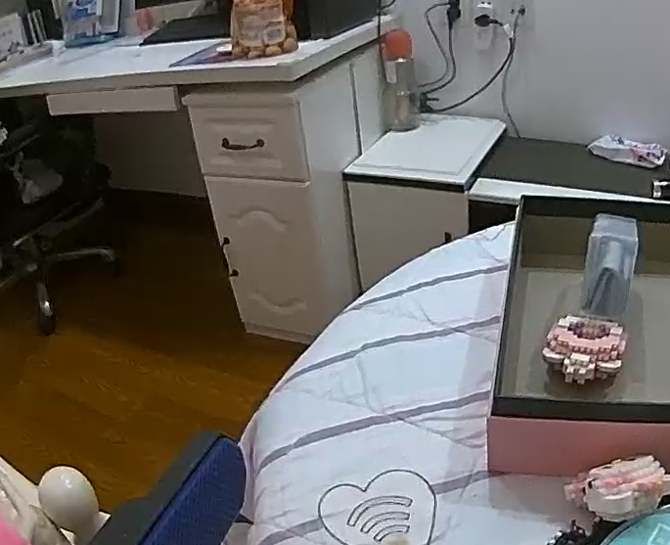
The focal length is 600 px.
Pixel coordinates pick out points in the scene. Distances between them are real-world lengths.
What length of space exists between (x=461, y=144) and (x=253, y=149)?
512 millimetres

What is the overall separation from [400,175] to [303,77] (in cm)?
31.7

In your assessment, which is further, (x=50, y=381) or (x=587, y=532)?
(x=50, y=381)

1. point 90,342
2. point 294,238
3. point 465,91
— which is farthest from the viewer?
point 90,342

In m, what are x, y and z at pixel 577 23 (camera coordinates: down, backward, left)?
(-0.624, -1.317, -0.575)

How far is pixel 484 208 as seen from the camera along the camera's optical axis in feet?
4.237

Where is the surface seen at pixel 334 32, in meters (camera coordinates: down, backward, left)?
(-0.556, -1.341, 0.022)

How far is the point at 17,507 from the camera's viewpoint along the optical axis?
530mm

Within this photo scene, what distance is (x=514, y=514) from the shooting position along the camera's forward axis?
0.292 metres

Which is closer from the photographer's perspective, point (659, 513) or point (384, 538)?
point (659, 513)

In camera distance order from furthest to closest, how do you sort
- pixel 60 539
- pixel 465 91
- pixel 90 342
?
pixel 90 342 > pixel 465 91 > pixel 60 539

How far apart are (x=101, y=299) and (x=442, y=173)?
1199mm

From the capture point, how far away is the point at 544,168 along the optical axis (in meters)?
1.338

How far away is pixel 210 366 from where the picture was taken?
1543 millimetres

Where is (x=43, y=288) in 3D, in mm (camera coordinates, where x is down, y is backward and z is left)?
(53, -1817, 969)

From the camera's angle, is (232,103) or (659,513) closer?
(659,513)

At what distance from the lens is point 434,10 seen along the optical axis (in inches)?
57.68

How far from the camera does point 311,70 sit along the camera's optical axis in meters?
1.240

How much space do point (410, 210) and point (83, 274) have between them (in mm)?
1278

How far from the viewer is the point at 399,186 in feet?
4.445

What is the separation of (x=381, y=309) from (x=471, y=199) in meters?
0.894

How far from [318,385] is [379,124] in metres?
1.229

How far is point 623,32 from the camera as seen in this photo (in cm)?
127.0
